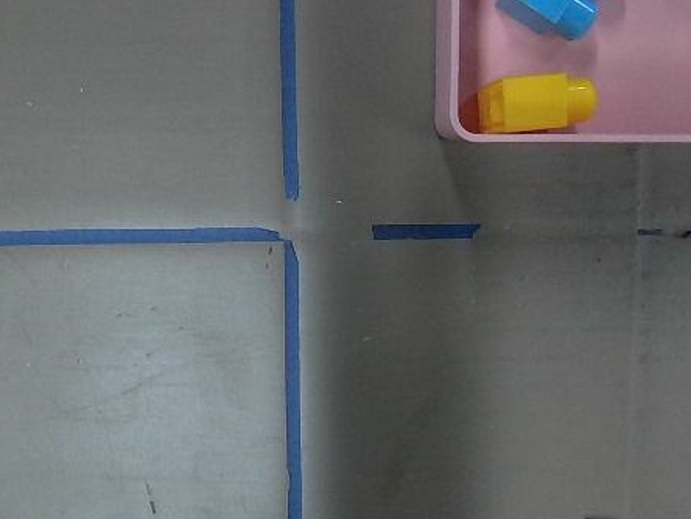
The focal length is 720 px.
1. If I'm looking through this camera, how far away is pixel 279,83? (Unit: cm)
48.9cm
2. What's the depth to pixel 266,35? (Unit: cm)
48.5cm
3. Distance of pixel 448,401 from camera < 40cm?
no
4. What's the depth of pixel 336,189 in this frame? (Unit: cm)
49.8cm
